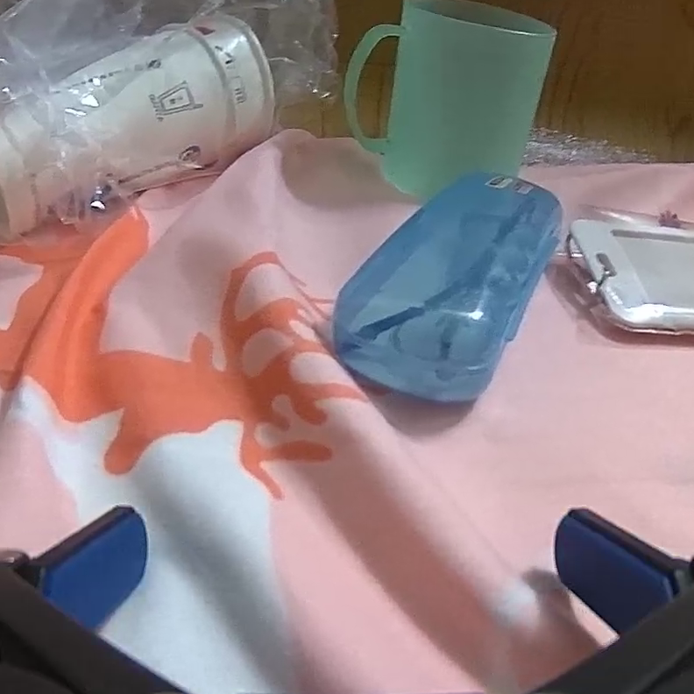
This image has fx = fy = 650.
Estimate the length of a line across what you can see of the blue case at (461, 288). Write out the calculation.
True size ≈ 5.2 cm
Endpoints: (378, 249), (521, 316)
Size in the image = √((521 - 378)² + (316 - 249)²) = 158 px
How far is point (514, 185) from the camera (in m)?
0.263
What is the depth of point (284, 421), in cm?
17.7
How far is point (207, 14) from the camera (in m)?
0.283
